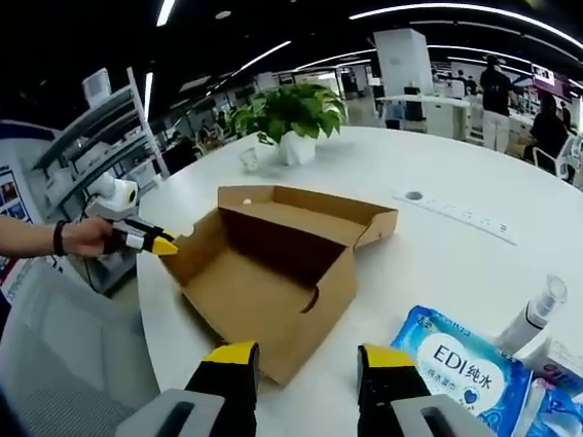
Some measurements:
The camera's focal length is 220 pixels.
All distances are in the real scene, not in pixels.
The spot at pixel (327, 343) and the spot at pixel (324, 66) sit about 671.4 centimeters from each other.
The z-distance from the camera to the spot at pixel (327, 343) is 22.2 centimeters.
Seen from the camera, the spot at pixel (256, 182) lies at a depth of 71.9 centimeters.
